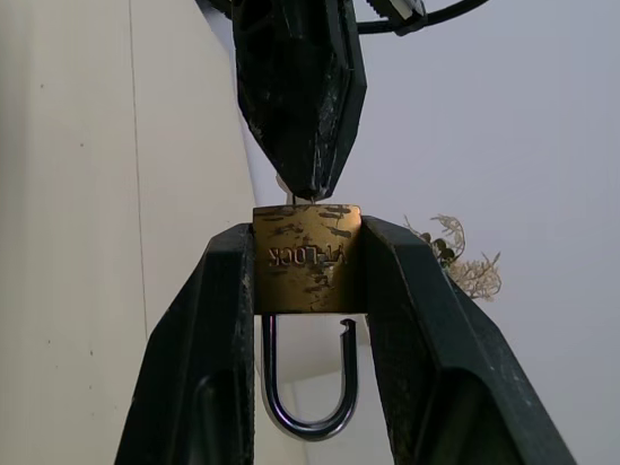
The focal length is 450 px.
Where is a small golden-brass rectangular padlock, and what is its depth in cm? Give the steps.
Position in the image: (306, 244)
Edge pixels: (307, 206), (310, 312)
Apparent size = √((310 − 307)² + (312 − 206)²) = 106 px
Real size ≈ 2.2 cm
Depth = focal length × real size / apparent size = 450 × 2.2 / 106 = 9.3 cm
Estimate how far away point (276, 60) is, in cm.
9.8
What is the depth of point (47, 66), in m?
0.31
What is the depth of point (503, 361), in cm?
6.0
